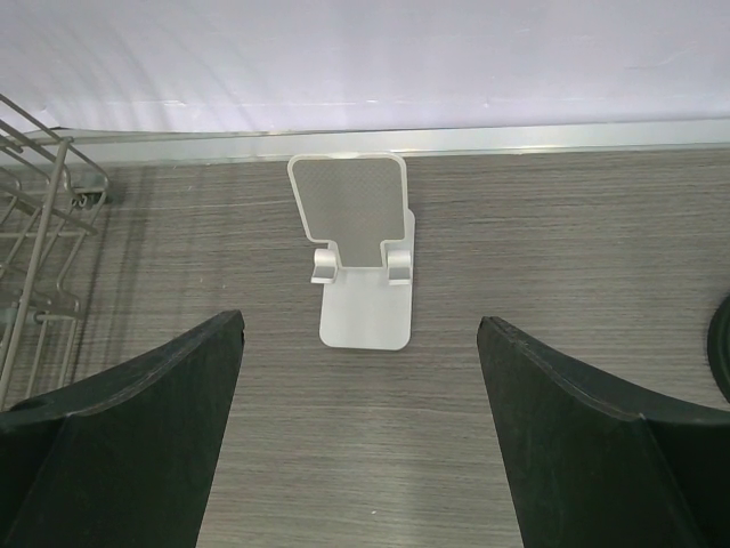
[request] Give me the depth of the point at [72, 505].
[reply] 6.6 centimetres
[request] From the camera, how far is the point at [99, 218]?
[reply] 39.1 centimetres
[request] Can you tell how far the point at [441, 354] is from the camera?
[reply] 31.6 centimetres
[request] How far does the camera sit from the point at [79, 409]?
[reply] 7.1 centimetres
